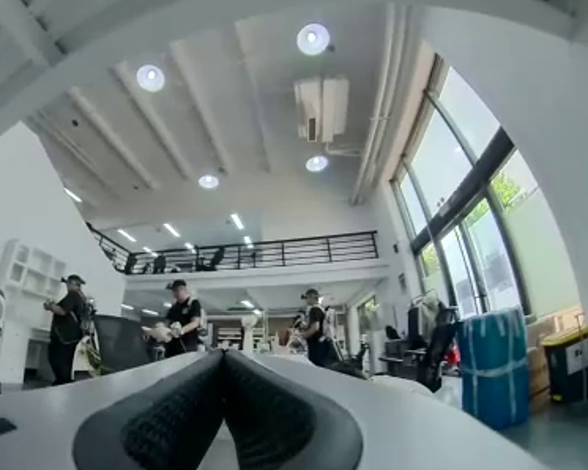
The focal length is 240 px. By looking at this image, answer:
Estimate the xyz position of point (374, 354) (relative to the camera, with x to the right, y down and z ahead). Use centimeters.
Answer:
(210.8, 291.7, 570.9)

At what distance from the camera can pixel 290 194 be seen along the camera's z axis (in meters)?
7.015

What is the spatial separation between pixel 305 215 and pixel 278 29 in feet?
14.927

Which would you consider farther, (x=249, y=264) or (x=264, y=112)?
(x=249, y=264)

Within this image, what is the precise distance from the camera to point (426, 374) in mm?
2050

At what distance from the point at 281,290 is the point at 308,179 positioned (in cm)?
339.7

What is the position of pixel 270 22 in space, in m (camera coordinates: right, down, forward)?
(-0.195, -3.815, 3.489)

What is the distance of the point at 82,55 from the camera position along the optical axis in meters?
0.867

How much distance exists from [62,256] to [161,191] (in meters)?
4.756

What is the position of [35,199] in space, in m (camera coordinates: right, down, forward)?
(-3.624, -0.545, 2.111)

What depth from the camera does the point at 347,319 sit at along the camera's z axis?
734.7cm

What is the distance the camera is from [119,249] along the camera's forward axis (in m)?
6.268

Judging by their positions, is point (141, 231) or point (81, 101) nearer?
point (81, 101)

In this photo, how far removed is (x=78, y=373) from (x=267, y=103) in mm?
6559

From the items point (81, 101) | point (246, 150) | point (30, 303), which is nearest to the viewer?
point (30, 303)

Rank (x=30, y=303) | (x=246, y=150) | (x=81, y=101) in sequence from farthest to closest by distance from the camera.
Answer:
(x=246, y=150) > (x=81, y=101) > (x=30, y=303)

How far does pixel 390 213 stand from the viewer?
5.807 m

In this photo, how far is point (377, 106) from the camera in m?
4.411

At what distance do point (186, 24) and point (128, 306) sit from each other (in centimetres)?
806.8

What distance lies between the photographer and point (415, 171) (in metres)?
5.017

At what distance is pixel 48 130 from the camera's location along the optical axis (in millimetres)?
3609

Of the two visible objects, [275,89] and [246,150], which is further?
[246,150]

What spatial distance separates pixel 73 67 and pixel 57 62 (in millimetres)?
193
